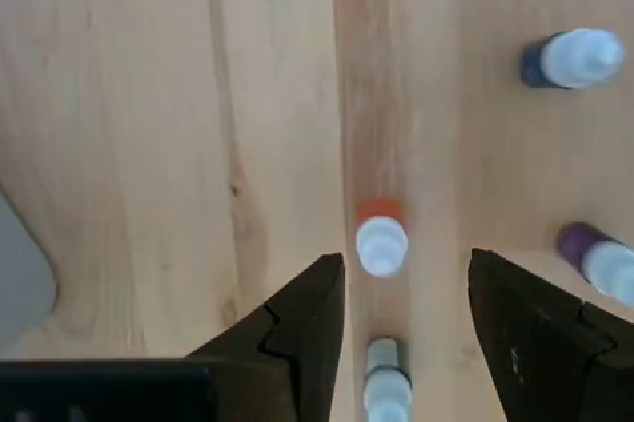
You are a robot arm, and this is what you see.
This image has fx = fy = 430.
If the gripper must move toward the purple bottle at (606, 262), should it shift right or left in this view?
right

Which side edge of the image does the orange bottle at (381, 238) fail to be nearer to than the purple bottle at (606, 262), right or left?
right

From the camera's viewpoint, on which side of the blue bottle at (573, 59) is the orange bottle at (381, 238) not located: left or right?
right

